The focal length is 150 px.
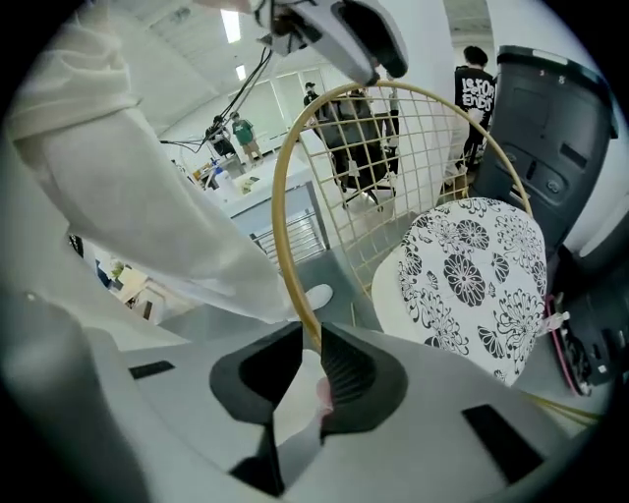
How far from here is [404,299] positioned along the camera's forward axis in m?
0.225

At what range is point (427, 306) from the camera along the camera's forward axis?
0.207 m

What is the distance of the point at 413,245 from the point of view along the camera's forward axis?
276 mm

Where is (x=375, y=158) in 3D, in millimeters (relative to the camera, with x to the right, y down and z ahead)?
(434, -653, 925)

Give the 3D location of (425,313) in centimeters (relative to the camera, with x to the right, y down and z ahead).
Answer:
(17.8, 10.4, 19.8)

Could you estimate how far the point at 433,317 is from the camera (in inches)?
7.48

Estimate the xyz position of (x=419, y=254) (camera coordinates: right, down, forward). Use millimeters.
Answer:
(210, 10, 265)

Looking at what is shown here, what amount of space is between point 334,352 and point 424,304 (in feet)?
0.701

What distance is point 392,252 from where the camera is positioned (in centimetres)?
28.8

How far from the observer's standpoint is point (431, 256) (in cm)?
25.7

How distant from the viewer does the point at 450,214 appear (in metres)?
0.280

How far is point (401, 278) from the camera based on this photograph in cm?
25.3

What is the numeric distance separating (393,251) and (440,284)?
11.2 centimetres

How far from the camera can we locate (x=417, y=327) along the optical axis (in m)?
0.185
